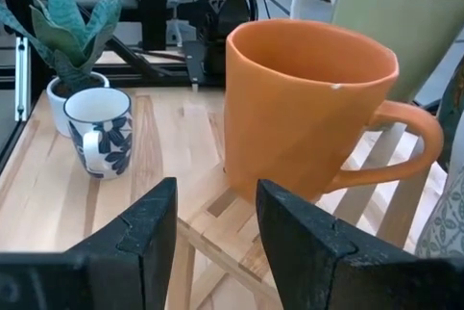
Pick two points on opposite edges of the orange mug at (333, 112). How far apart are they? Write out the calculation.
Real size ≈ 10.3 cm
Edge pixels: (333, 25), (333, 190)
Size in the image = 190 - 25 = 165 px
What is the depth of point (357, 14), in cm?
22.9
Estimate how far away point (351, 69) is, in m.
0.189
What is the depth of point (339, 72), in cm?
19.6
